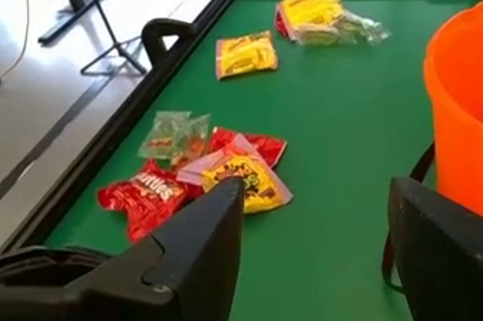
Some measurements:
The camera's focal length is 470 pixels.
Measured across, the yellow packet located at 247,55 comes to 70mm.
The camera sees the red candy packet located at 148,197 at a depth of 402mm.
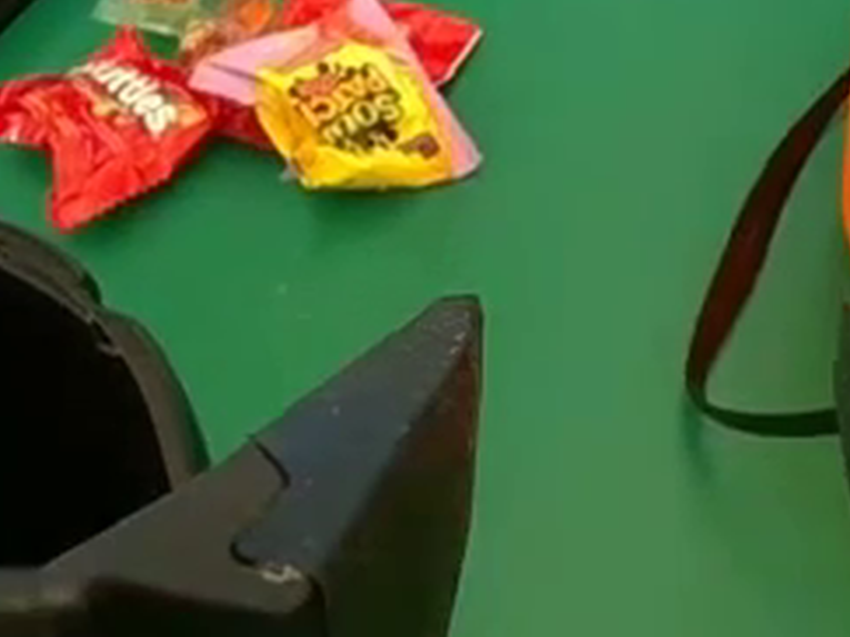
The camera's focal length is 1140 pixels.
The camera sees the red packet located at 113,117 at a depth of 379mm.
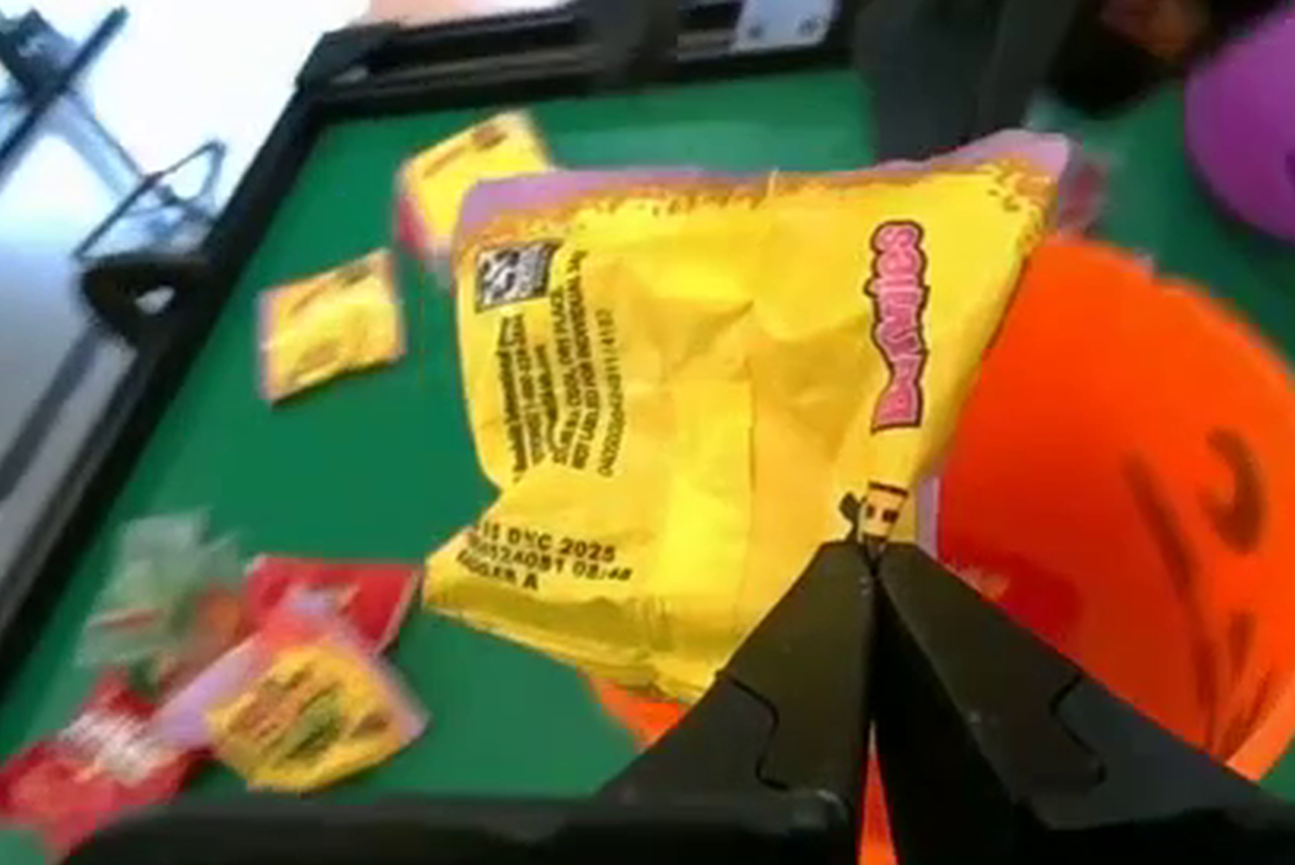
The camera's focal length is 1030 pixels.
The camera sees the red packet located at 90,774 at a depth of 380mm.
